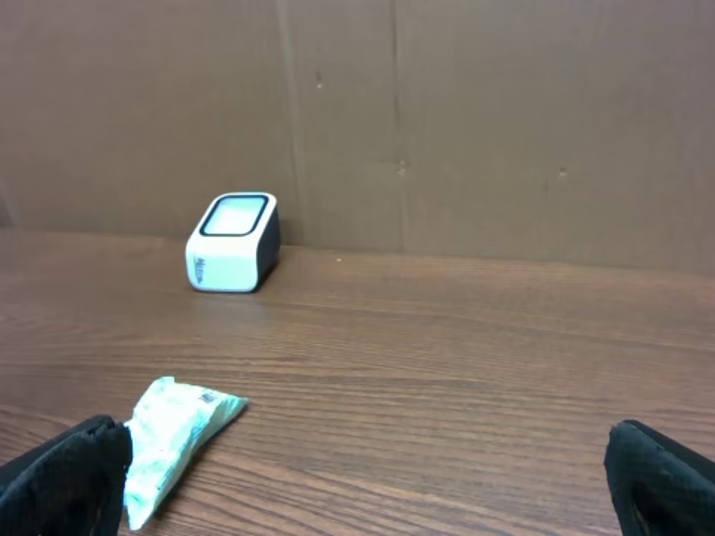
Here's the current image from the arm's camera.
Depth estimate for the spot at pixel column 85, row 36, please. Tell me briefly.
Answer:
The camera is 70.0 cm from the spot at pixel column 85, row 36.
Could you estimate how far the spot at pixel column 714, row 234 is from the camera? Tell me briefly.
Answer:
That's 52.3 cm.
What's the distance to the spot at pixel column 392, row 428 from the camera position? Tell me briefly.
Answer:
36.0 cm, roughly.
